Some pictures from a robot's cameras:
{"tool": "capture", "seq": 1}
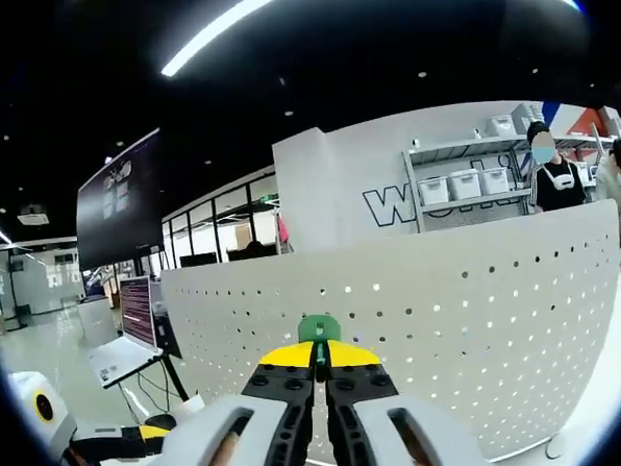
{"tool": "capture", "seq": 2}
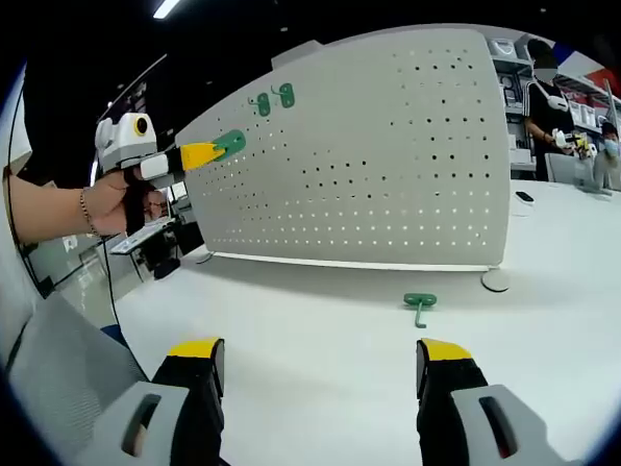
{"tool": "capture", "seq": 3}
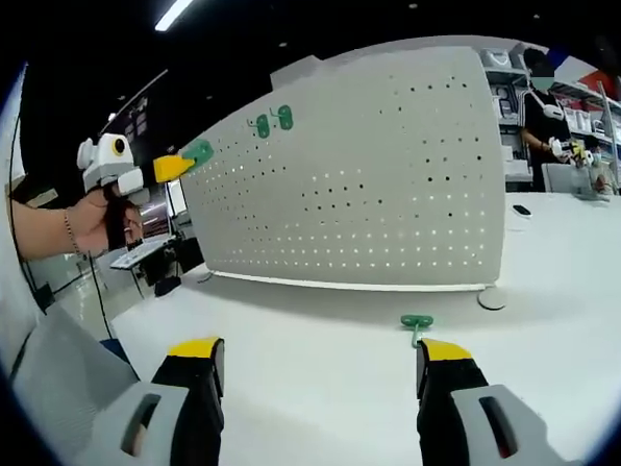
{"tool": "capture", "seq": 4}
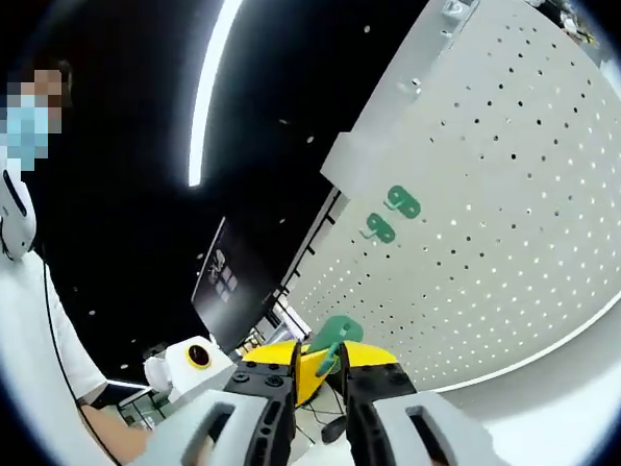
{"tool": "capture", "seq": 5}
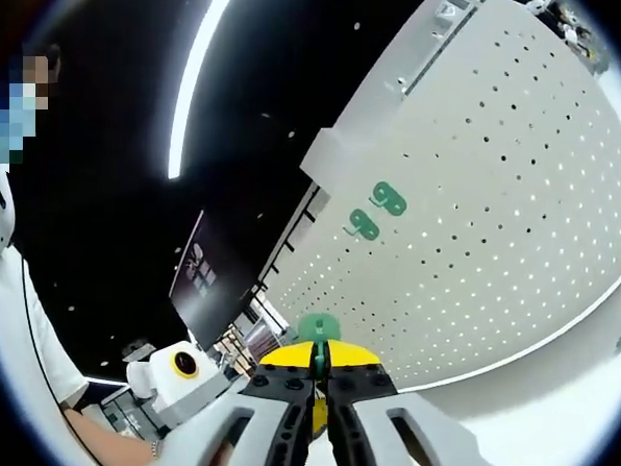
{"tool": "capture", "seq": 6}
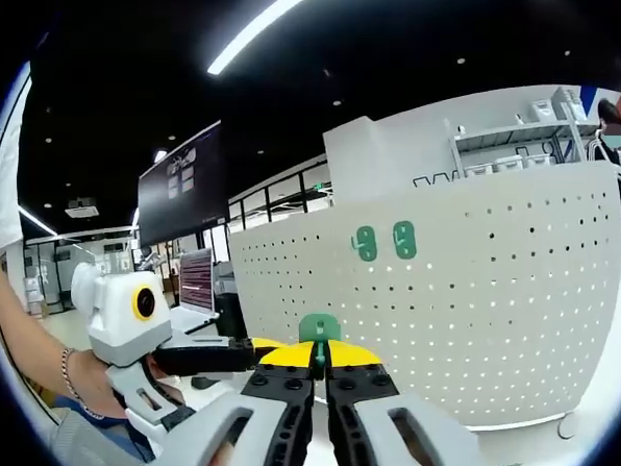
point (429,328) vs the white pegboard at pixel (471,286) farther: Point (429,328)
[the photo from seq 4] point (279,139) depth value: 2564 mm
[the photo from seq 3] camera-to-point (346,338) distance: 274 mm
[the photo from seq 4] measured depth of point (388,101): 2324 mm
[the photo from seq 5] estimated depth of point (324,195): 3887 mm
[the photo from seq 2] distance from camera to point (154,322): 331 mm
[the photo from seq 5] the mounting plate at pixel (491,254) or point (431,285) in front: The mounting plate at pixel (491,254)
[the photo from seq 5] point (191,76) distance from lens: 1063 mm
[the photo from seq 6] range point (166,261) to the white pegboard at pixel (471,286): 4776 mm
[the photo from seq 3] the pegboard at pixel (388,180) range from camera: 299 mm
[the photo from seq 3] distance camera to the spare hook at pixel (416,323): 250 mm
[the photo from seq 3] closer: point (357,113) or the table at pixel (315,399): The table at pixel (315,399)
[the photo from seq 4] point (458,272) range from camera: 221 mm
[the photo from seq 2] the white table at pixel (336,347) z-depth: 230 mm
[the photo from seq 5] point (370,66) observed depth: 2231 mm
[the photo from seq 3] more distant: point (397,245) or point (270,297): Point (270,297)
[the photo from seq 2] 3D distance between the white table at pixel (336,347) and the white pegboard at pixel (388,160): 257 mm
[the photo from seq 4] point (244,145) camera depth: 2352 mm
